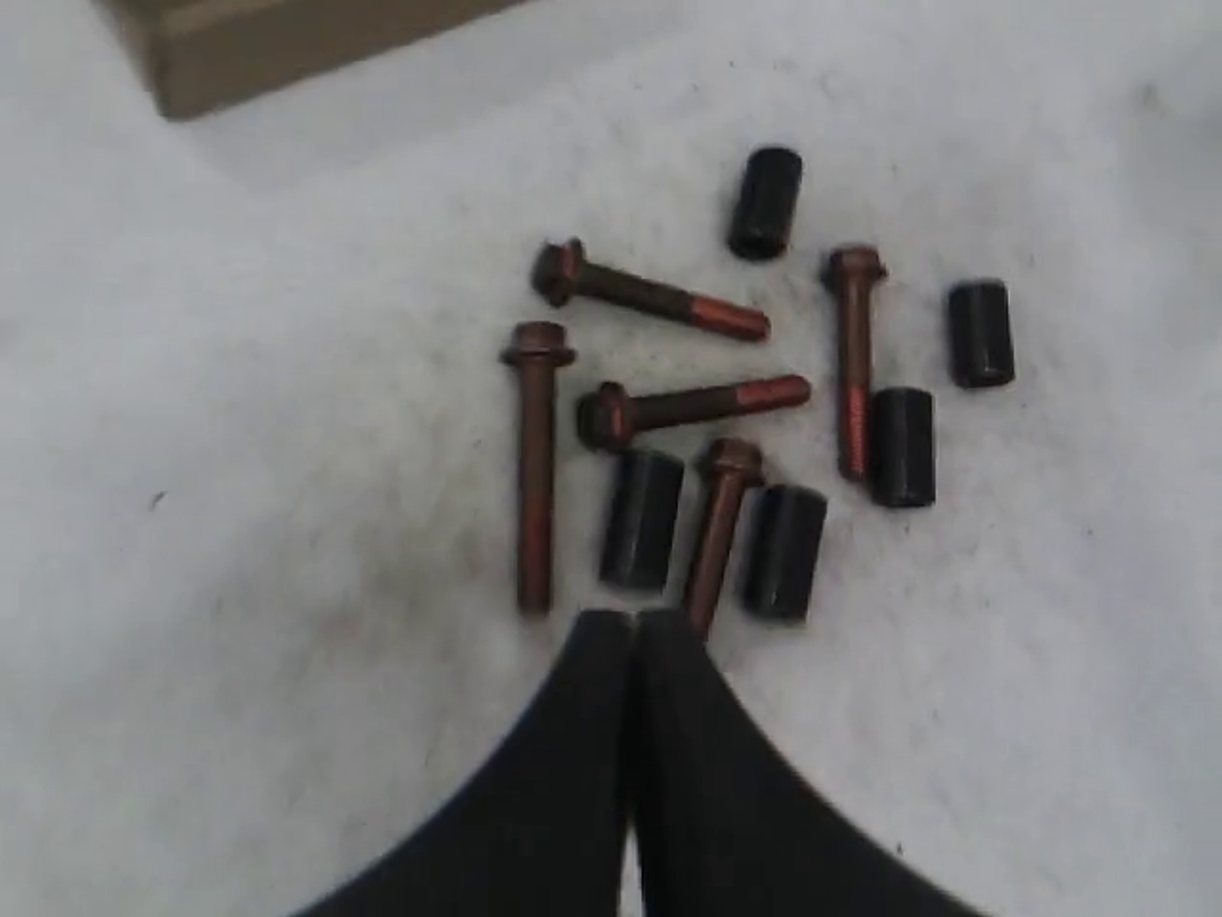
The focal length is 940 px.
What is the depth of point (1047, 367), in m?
0.31
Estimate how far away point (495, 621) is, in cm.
22.6
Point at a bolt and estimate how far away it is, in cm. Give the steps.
Pixel: (716, 537)
Edge pixels: (713, 619), (735, 438)
Size in pixels = sqrt((735 - 713)^2 + (619 - 438)^2) = 182 px
Physical size ≈ 4.7 cm
Depth = focal length * physical size / size in pixels = 940 * 4.7 / 182 = 24.3 cm
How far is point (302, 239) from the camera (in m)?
0.23
